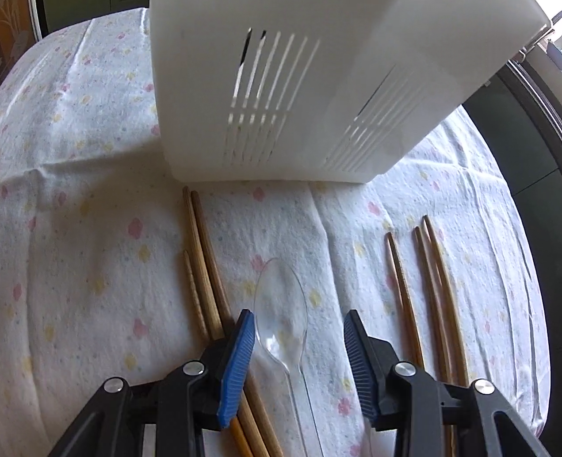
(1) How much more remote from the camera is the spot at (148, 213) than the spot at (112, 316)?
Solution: I'd say 24 mm.
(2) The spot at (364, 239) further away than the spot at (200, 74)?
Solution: Yep.
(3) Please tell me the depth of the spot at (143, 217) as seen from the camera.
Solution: The depth is 131 mm.
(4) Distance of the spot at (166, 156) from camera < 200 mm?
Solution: Yep.
